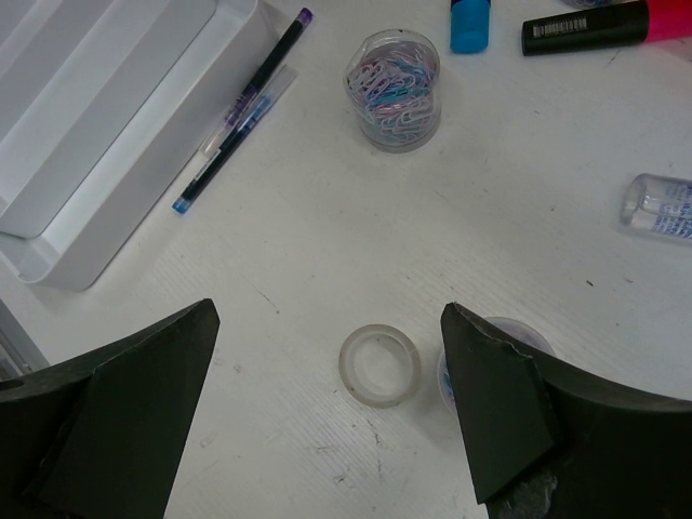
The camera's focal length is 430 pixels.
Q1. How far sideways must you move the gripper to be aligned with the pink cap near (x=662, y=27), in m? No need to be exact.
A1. 0.20 m right.

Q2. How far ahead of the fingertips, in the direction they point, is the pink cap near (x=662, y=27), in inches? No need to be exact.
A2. About 8 in.

